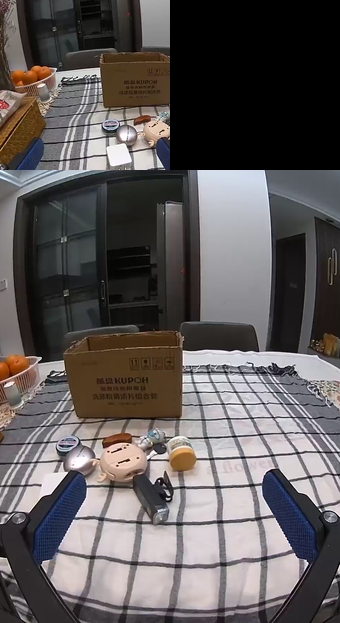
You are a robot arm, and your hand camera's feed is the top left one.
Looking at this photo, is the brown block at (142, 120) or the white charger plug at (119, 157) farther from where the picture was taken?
brown block

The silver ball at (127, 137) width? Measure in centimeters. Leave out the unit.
5.1

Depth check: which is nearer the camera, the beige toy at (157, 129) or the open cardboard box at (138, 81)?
beige toy

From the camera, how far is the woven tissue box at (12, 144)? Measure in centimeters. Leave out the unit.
23.4

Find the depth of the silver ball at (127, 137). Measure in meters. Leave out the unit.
0.293

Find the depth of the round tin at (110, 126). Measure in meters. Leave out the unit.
0.346

